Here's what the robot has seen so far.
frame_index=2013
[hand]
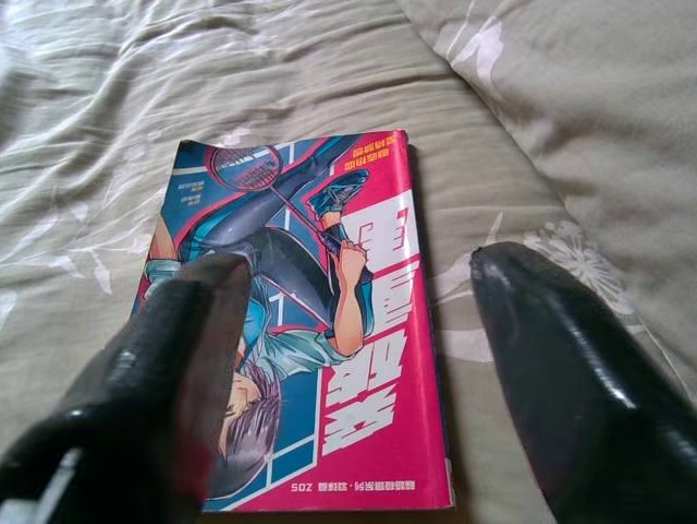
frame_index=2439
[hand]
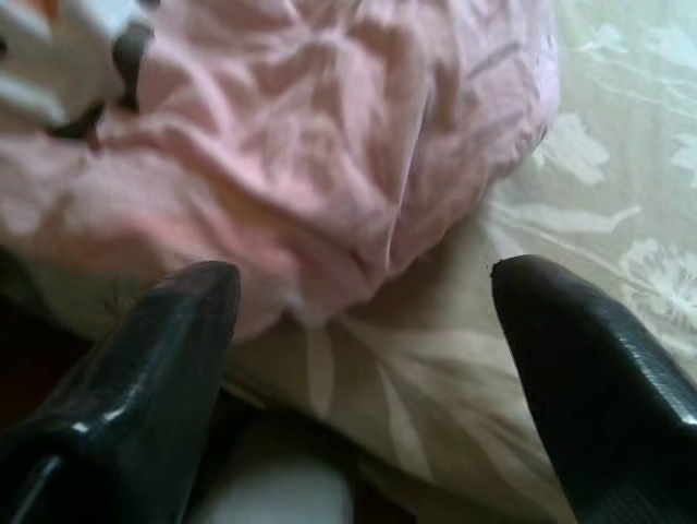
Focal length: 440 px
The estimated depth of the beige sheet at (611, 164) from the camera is 0.224 m.
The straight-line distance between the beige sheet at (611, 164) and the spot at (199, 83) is 0.205 m.
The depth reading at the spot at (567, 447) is 0.071 m.
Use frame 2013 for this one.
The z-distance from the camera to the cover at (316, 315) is 0.214 m.
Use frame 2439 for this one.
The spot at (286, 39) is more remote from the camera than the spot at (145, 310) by 0.089 m.
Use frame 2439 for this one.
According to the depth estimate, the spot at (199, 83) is 0.164 m from the camera.
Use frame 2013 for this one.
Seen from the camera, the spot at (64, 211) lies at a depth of 0.297 m.
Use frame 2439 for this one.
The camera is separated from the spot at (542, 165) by 0.218 m.
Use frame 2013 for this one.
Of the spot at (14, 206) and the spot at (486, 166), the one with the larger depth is the spot at (14, 206).
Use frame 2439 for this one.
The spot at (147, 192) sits 0.138 m from the camera.
